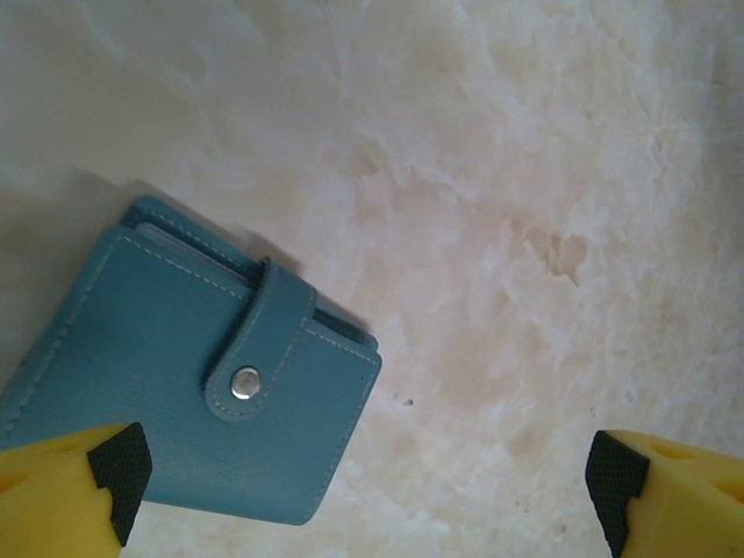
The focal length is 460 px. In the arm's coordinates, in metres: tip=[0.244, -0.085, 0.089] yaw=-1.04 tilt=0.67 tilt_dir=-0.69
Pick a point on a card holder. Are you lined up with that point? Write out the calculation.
Card holder: at (197, 383)
Going straight down, the gripper lands at: (253, 357)
Error right in the picture ≈ -0.016 m
Error up in the picture ≈ -0.006 m
Picture right, in the arm's axes = (cos(yaw), sin(yaw)) = (cos(-1.04), sin(-1.04)) = (0.506, -0.862)
Picture up, in the arm's axes = (-sin(yaw), cos(yaw)) = (0.862, 0.506)
Move = error right × picture right + error up × picture up = -0.016 × (0.506, -0.862) + (-0.006) × (0.862, 0.506) = (-0.013, 0.011) m
Target = tip + move = (0.244, -0.085) + (-0.013, 0.011) = (0.231, -0.074) m
Distance to move = √((-0.013)² + 0.011²) = 0.017 m
Lined up (within 0.02 m)? 0.017 < 0.02, so yes
